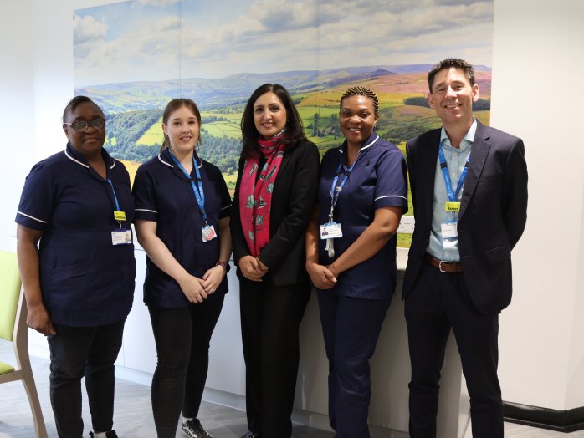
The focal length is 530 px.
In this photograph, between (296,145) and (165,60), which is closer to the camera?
(296,145)

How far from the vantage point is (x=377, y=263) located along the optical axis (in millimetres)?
2201

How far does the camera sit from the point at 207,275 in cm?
238

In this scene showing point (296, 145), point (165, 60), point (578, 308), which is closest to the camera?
point (296, 145)

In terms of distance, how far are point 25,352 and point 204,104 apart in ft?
6.22

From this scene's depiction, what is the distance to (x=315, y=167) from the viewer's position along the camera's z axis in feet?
7.71

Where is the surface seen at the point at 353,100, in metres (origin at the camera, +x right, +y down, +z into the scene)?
(0.26, -0.50, 2.22)

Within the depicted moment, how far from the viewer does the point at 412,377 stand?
2231mm

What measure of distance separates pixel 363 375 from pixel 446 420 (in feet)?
1.50

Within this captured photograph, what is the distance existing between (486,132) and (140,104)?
2.62m

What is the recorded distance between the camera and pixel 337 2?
3046 mm

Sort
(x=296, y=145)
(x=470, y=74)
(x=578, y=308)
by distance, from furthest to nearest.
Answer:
1. (x=578, y=308)
2. (x=296, y=145)
3. (x=470, y=74)

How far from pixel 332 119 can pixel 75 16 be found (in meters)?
2.19

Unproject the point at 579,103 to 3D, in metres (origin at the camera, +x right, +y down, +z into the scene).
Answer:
(1.48, -0.60, 2.74)

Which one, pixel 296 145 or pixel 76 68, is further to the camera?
pixel 76 68

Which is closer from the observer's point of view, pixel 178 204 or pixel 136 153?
pixel 178 204

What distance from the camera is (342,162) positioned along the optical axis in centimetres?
231

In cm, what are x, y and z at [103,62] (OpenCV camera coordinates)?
(-139, -116, 391)

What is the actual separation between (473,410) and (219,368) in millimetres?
1483

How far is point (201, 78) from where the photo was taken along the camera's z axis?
358cm

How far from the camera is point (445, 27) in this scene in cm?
284

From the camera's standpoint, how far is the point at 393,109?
9.94 ft

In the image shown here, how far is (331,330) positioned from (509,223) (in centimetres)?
87
